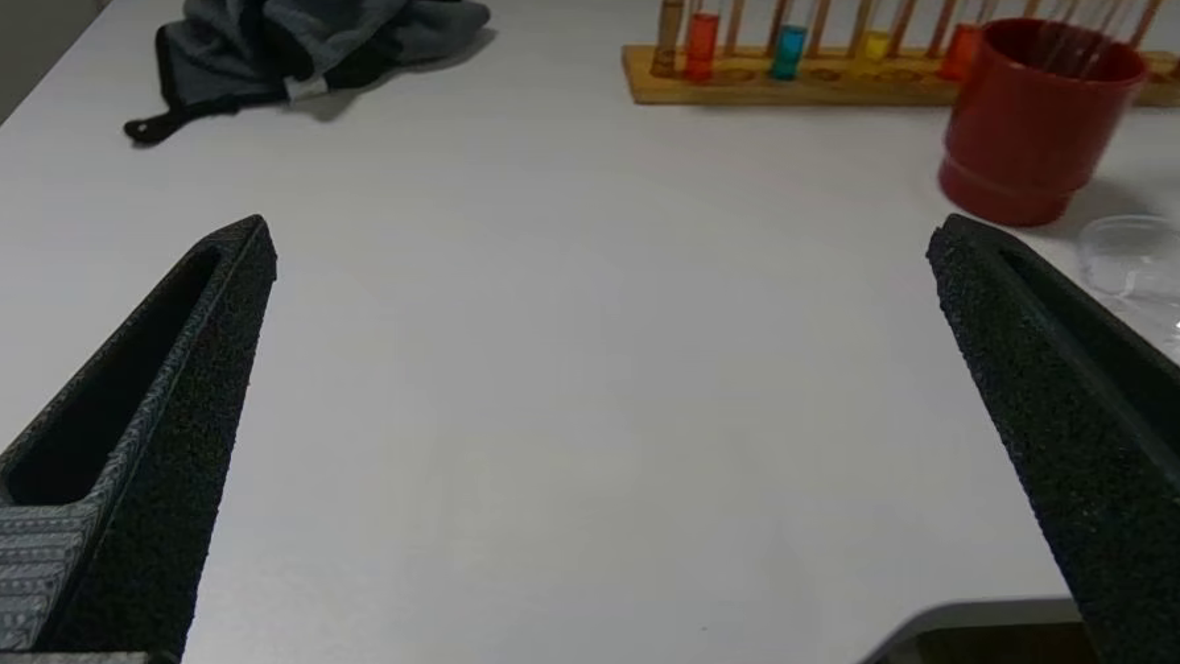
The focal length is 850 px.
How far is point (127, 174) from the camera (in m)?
0.47
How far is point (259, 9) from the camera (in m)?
0.52
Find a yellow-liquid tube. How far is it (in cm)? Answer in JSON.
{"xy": [875, 45], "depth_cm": 56.5}
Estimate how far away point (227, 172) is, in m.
0.47
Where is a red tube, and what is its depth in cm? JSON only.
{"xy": [701, 45], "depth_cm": 54.1}
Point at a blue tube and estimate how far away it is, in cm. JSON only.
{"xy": [788, 49], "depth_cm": 54.6}
